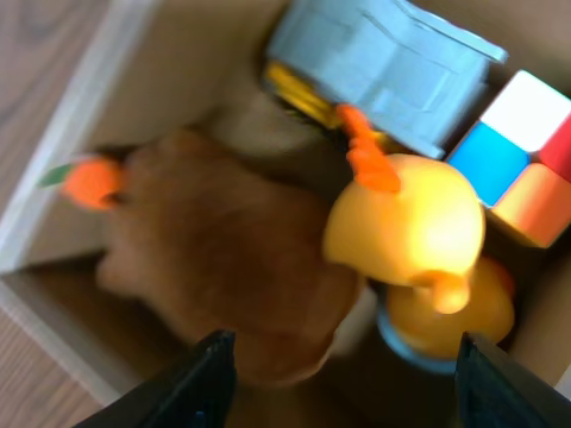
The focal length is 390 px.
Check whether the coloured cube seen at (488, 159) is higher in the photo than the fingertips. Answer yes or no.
yes
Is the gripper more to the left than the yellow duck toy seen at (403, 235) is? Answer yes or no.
yes
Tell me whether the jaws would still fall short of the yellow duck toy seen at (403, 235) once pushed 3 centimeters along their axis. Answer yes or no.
yes
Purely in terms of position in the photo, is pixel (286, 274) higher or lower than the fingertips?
higher
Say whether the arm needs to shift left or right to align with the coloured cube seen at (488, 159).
right
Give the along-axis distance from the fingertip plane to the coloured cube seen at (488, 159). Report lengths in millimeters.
71 millimeters
